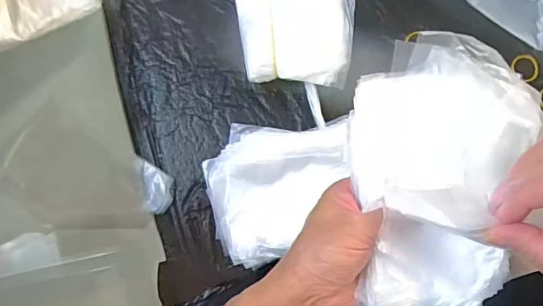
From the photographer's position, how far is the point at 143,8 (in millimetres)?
450

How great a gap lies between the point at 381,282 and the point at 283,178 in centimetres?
13.0

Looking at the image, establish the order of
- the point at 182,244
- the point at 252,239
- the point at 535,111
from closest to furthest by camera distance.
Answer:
the point at 535,111 < the point at 252,239 < the point at 182,244

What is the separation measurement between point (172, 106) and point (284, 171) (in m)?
0.13

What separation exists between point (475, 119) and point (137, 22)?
0.32 m

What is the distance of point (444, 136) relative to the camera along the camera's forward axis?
270 millimetres

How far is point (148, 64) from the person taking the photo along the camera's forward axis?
0.44m

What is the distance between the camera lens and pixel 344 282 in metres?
0.27

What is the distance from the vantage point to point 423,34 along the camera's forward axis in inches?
11.20

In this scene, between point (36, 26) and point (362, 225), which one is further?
point (36, 26)

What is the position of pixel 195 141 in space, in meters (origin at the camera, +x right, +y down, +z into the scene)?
(-0.065, -0.009, 0.433)

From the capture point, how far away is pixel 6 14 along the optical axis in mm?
400

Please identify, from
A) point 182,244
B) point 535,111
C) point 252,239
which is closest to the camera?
point 535,111

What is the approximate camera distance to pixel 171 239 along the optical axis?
42.9 centimetres

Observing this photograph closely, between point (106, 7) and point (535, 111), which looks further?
point (106, 7)

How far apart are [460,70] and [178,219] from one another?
27.5 cm

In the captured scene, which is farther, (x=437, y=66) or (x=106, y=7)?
(x=106, y=7)

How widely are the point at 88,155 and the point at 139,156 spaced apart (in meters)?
0.04

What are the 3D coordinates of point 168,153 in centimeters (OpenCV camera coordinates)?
(-8.8, 0.2, 43.3)

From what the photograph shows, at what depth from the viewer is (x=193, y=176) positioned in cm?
43.1

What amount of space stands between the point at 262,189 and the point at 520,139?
205 millimetres

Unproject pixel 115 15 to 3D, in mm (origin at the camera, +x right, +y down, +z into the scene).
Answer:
(-134, -119, 452)

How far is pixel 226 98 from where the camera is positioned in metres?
0.44
